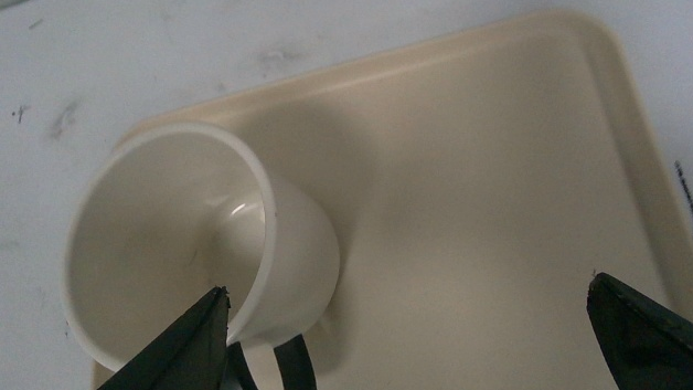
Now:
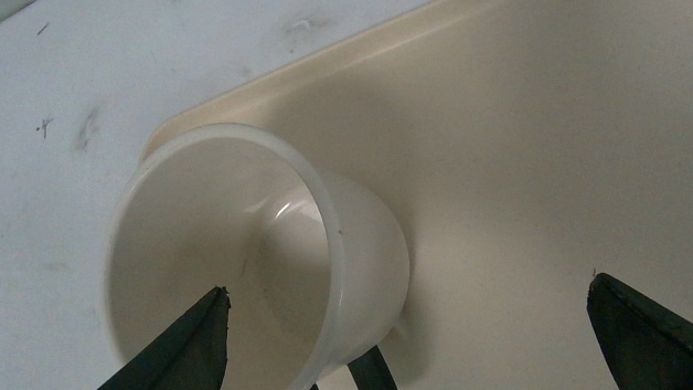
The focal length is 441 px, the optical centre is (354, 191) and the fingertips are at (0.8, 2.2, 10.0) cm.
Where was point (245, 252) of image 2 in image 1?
[198, 241]
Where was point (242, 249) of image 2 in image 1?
[195, 239]
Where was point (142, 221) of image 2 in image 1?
[110, 198]
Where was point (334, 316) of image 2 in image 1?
[258, 291]
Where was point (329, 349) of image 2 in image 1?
[250, 319]
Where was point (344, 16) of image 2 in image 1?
[314, 52]
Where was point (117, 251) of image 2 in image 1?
[82, 219]
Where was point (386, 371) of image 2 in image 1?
[306, 357]
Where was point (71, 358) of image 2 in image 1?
[8, 334]
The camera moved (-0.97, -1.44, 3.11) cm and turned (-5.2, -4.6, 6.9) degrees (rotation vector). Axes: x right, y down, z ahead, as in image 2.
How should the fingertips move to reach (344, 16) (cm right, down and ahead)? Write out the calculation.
In image 1: (314, 52)
Lens distortion: small
With the camera's turn undone = (314, 52) rotated by (5.2, 4.6, -6.9) degrees = (329, 12)
Shift in x = 329 - 344 = -15 px
Pixels from centre = 329 - 354 = -25 px
Depth = (focal length · move right - pixels from centre · move ahead) / shift = (441 · (-0.97) - (-25) · 3.11) / (-15) = (-427.77 - (-77.75)) / (-15) = -350.02 / (-15) = 23.3 cm
Right of the camera = (x - centre x) · depth / focal length = (344 - 354) · 23.3 / 441 = -0.5 cm
Down from the camera = (y - centre y) · depth / focal length = (16 - 191) · 23.3 / 441 = -9.2 cm
From the fingertips = (right, down, depth) - fingertips = (-0.5, -9.2, 23.3) - (0.8, 2.2, 10.0) = (-1.3, -11.4, 13.3) cm
Would the fingertips close on that exact spot? no
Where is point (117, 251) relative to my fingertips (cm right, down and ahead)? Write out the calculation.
In image 1: (82, 219)
Lens distortion: small
With the camera's turn undone = (82, 219) rotated by (5.2, 4.6, -6.9) degrees = (132, 207)
Shift in y = 207 - 251 = -44 px
Pixels from centre = 207 - 191 = 16 px
Depth = (focal length · move down - pixels from centre · move ahead) / shift = (441 · (-1.44) - 16 · 3.11) / (-44) = (-635.04 - 49.76) / (-44) = -684.8 / (-44) = 15.6 cm
Right of the camera = (x - centre x) · depth / focal length = (117 - 354) · 15.6 / 441 = -8.4 cm
Down from the camera = (y - centre y) · depth / focal length = (251 - 191) · 15.6 / 441 = 2.1 cm
From the fingertips = (right, down, depth) - fingertips = (-8.4, 2.1, 15.6) - (0.8, 2.2, 10.0) = (-9.2, -0.1, 5.6) cm
Would the fingertips close on that exact spot? no
